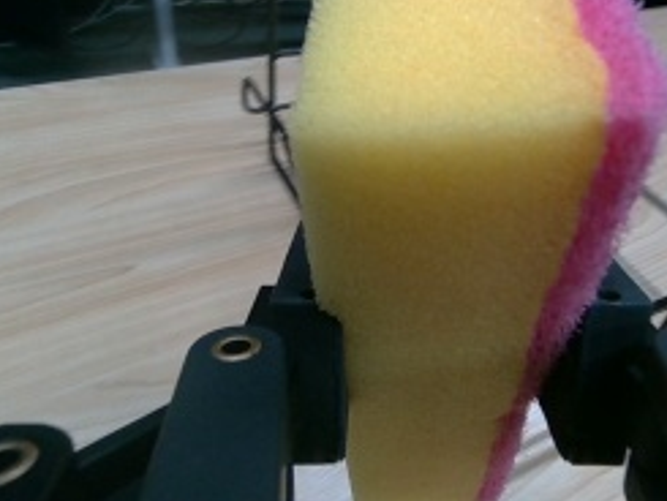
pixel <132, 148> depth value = 34.2cm
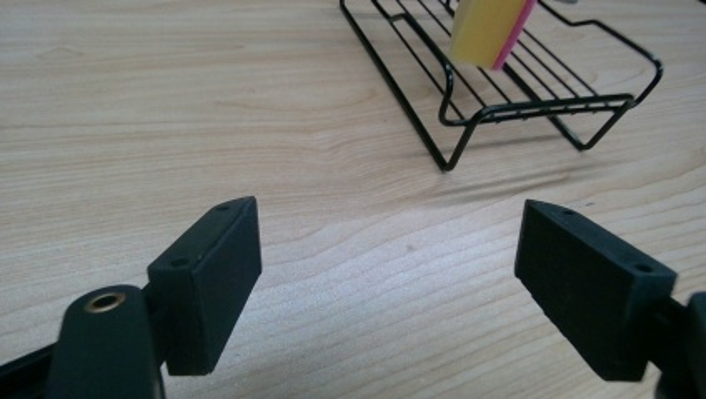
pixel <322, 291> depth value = 14.7cm
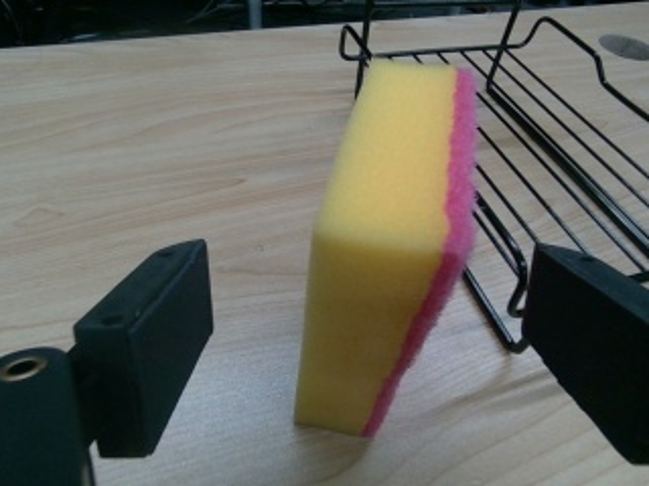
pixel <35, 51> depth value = 31.5cm
